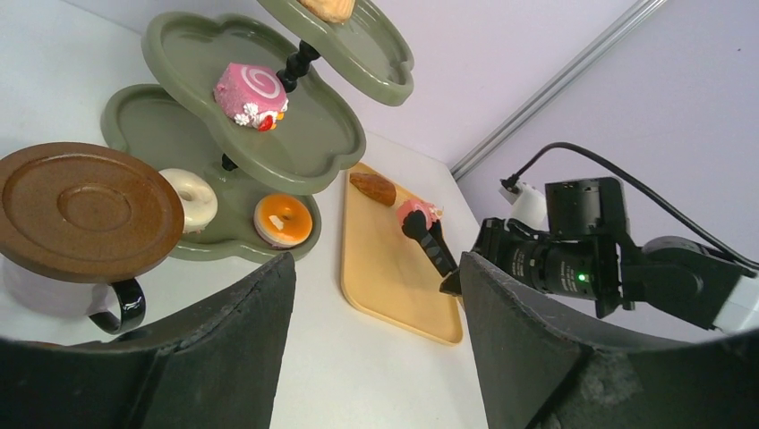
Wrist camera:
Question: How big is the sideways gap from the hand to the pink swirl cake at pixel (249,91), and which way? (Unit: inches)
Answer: Roughly 4.4 inches to the left.

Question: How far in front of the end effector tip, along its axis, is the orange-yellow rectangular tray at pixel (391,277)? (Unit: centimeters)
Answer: 21.3 centimeters in the pointing direction.

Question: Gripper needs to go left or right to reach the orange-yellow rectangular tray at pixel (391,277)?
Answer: Right!

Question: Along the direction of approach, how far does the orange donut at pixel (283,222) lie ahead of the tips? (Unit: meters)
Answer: Roughly 0.199 meters ahead of the tips.

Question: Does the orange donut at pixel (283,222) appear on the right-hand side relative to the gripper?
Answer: No.

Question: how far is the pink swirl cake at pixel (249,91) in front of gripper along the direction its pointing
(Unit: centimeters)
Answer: Roughly 21.4 centimeters.

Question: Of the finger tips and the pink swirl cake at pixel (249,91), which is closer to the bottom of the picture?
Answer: The finger tips are nearer the bottom of the picture than the pink swirl cake at pixel (249,91).

